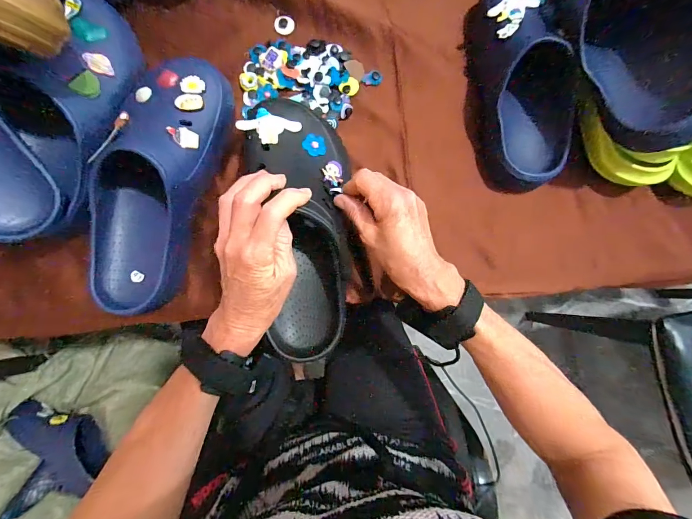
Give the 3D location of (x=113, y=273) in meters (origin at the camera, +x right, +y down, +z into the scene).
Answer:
(-0.242, 0.014, 0.365)

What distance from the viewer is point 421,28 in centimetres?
43.1

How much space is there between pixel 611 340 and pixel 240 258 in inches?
41.60

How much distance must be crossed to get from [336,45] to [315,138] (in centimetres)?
15.6

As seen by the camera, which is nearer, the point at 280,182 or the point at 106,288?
the point at 280,182

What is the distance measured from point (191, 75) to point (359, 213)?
0.232 metres

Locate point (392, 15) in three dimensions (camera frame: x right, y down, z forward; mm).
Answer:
(62, -321, 432)

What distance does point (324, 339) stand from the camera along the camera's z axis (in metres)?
0.376

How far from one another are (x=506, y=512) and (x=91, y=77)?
1.239 m

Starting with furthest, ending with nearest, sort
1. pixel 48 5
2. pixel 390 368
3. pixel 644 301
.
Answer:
pixel 644 301 → pixel 390 368 → pixel 48 5

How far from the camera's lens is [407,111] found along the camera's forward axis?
0.421m

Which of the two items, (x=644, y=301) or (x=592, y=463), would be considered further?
(x=644, y=301)

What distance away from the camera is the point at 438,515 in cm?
22.2

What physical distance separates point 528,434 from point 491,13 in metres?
0.452

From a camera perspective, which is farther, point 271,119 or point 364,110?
point 364,110

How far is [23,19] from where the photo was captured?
252mm

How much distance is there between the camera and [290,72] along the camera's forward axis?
407 millimetres

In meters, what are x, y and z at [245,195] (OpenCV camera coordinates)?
(-0.082, -0.053, 0.279)

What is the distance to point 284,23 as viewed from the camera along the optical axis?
0.423 m

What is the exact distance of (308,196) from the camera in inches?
11.54

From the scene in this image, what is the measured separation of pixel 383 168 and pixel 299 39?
20.3cm

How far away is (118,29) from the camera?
38.8 centimetres

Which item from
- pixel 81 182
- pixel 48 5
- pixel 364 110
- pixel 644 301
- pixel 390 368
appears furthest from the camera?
pixel 644 301
